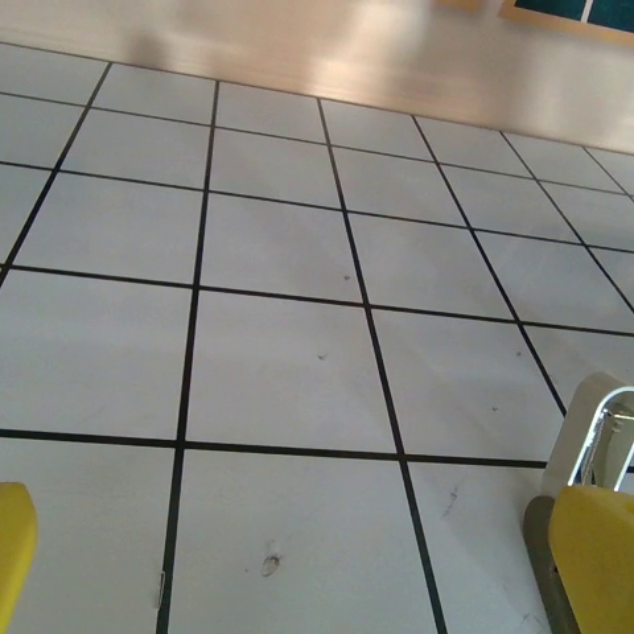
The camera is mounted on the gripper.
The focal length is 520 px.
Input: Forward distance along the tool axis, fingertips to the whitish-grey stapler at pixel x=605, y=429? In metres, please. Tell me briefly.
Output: I'd say 0.092 metres.
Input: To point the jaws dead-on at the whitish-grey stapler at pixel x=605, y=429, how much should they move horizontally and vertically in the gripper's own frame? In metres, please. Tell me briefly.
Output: Go 0.121 metres right and 0.054 metres down.
